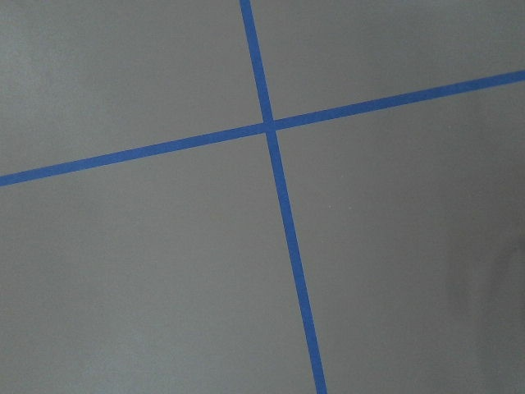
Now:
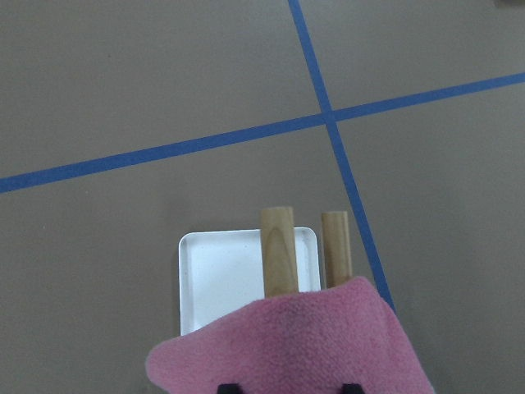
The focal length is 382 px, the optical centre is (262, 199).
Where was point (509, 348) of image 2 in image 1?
out of view
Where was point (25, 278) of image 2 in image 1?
[429, 163]
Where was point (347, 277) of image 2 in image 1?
out of view
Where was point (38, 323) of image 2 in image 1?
[438, 195]
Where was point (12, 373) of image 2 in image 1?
[421, 225]
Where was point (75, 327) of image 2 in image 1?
[461, 200]
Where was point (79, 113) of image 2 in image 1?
[469, 41]
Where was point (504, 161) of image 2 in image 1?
out of view
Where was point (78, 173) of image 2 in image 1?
[467, 88]
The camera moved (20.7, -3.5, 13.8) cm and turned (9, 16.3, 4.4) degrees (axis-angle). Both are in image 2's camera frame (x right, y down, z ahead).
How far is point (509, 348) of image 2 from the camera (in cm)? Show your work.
Match in image 1: out of view, so can't triangulate
Depth by eye ≈ 33.8 cm
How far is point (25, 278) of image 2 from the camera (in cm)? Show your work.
Match in image 1: (429, 163)
Lens distortion: small
Corrected for the turn = (429, 163) rotated by (-9, -16.3, -4.4) degrees = (310, 216)
Disparity in x = 310 - 25 = 285 px
Pixels from centre = 310 - 262 = 48 px
Depth = (focal length · move right - pixels from centre · move ahead) / disparity = (382 · 20.7 - 48 · 13.8) / 285 = (7907.4 - 662.4) / 285 = 7245 / 285 = 25.4 cm
